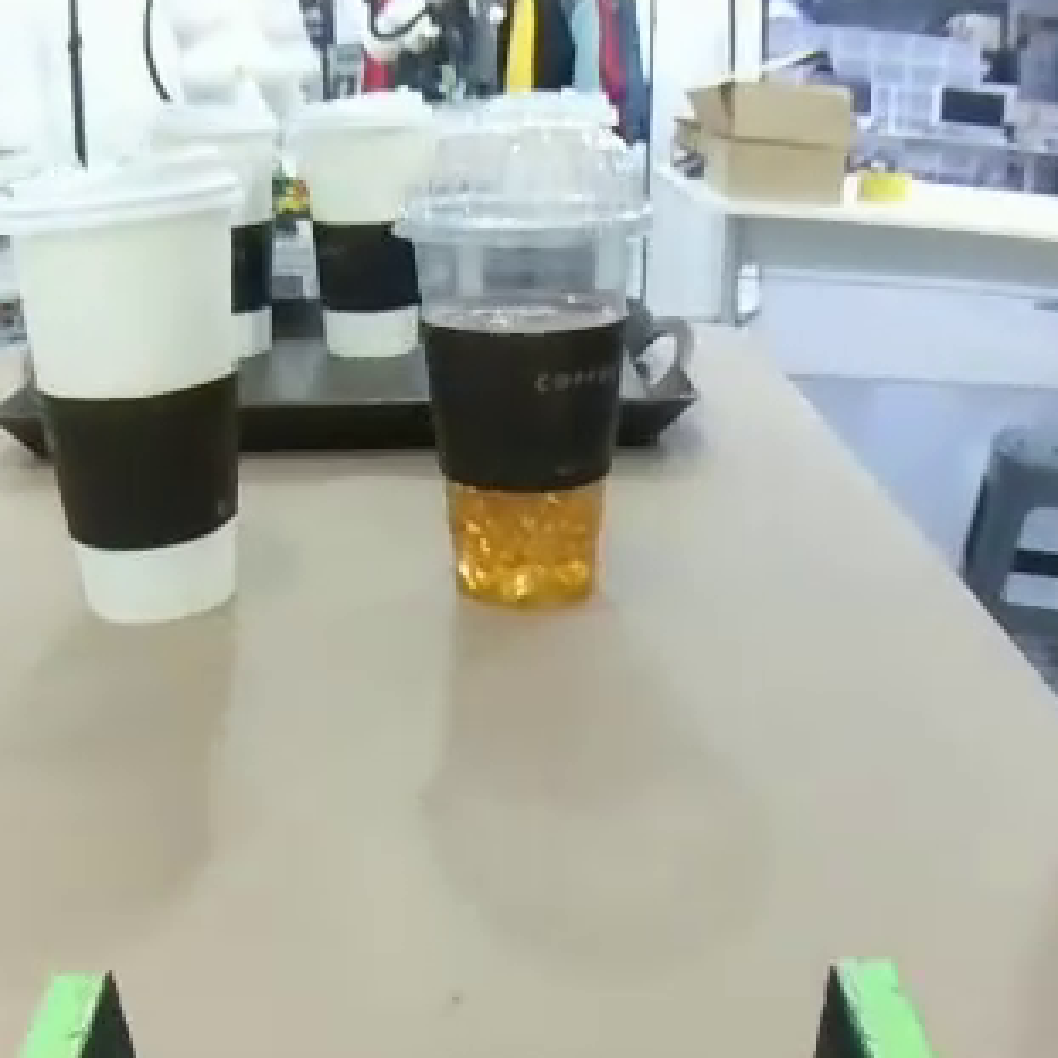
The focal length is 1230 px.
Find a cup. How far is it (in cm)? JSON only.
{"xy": [124, 250], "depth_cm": 38.4}
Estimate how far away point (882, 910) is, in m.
0.302
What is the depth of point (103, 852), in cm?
32.7
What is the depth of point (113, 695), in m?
0.406
